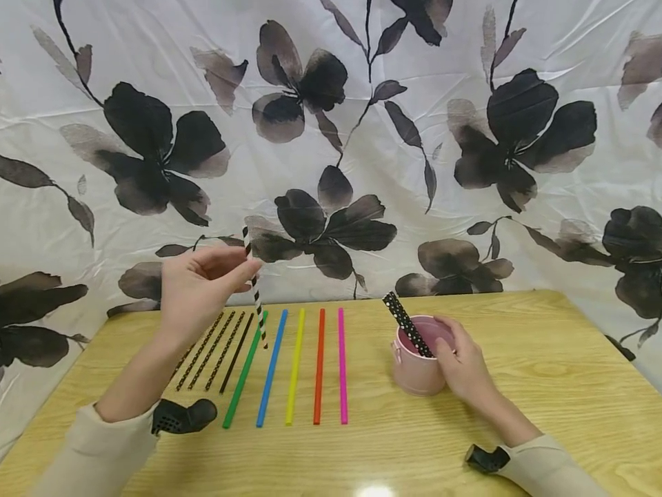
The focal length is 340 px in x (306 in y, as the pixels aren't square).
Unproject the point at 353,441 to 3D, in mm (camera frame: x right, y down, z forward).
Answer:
(33, 312, 489)

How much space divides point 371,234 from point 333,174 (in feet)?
0.52

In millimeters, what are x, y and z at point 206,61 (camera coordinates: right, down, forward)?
(-176, -296, 481)

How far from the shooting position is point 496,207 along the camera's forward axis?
648mm

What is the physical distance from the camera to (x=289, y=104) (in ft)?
1.74

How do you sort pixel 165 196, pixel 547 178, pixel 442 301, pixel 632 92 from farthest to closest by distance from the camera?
pixel 442 301, pixel 165 196, pixel 547 178, pixel 632 92

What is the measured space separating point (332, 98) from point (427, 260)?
0.41 meters

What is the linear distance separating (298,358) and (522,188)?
51.9 centimetres

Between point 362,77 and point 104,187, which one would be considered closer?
point 362,77

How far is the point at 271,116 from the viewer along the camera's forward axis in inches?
21.07

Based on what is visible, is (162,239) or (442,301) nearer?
(162,239)

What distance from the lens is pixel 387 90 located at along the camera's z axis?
1.677ft

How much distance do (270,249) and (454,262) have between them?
15.40 inches

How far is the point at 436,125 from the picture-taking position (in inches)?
21.92

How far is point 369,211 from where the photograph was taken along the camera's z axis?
0.65 metres

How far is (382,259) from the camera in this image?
28.00 inches

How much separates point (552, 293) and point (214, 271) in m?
0.73

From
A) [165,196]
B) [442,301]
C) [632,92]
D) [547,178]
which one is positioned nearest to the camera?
[632,92]

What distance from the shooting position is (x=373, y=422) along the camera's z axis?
1.677 feet

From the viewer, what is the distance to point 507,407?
17.13 inches

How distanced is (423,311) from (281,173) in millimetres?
440

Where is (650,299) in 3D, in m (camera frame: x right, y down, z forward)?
(0.532, 0.094, 0.543)

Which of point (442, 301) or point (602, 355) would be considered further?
point (442, 301)
